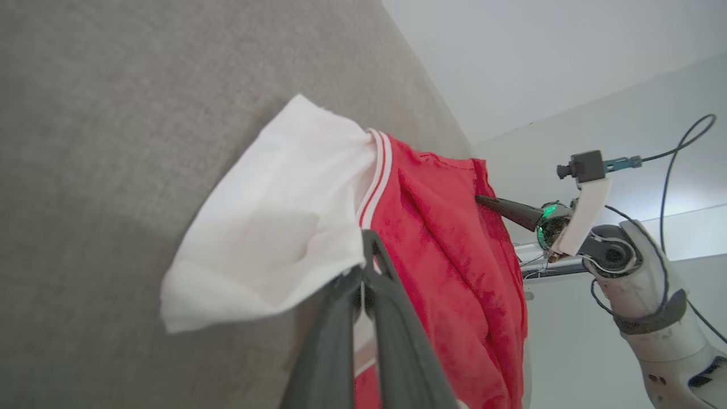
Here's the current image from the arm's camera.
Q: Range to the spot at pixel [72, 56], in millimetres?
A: 83 millimetres
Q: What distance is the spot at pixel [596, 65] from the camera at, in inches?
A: 22.1 inches
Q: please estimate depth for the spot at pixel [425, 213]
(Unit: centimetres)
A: 21.8 centimetres
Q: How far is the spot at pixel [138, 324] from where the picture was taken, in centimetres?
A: 8.6 centimetres
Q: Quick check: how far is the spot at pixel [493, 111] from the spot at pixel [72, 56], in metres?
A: 0.750 metres
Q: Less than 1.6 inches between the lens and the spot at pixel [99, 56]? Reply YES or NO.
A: NO
